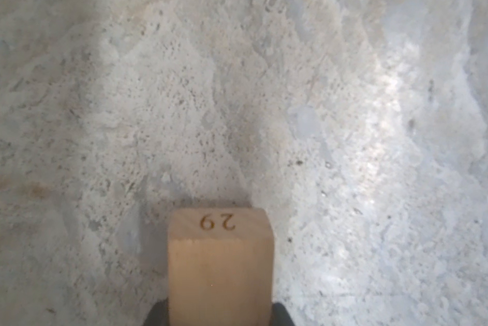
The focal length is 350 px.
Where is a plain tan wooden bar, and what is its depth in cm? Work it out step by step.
Pixel: (219, 240)
Edges: (168, 309), (270, 309)
Span in pixels = 270 - 168 = 102 px
Actual span ≈ 2.4 cm
Depth = focal length × actual span / span in pixels = 350 × 2.4 / 102 = 8.2 cm
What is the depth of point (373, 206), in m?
0.098
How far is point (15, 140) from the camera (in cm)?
9.7
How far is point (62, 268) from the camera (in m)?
0.103
